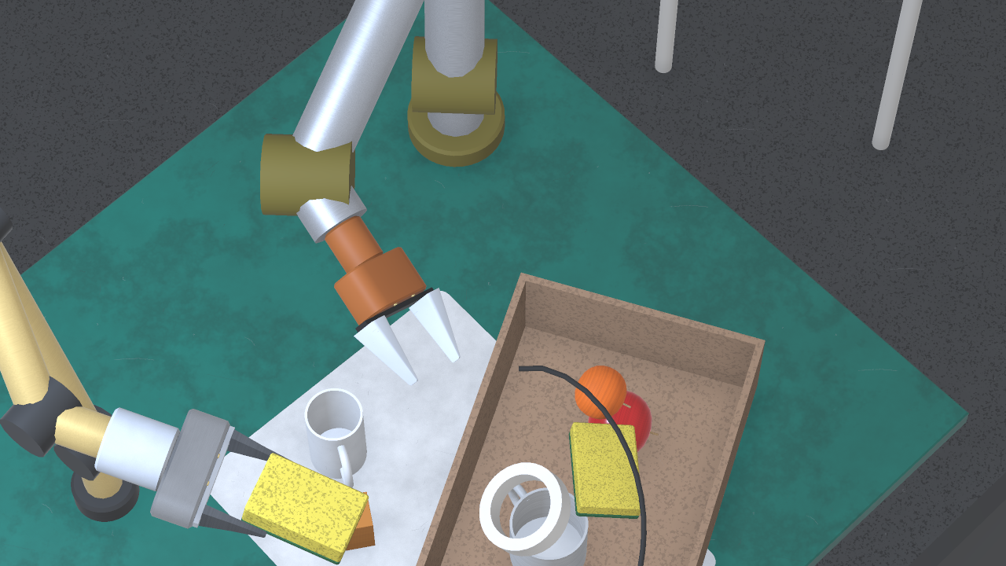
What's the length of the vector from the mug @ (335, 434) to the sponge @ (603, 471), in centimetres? The distance is about 35 centimetres.
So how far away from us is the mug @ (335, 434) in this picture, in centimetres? 334 centimetres from the camera.
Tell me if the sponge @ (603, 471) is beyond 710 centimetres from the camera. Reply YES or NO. NO
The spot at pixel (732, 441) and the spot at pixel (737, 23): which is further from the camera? I think the spot at pixel (737, 23).
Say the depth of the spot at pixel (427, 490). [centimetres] About 330 centimetres from the camera.
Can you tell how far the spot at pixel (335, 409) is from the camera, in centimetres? Looks like 329 centimetres.
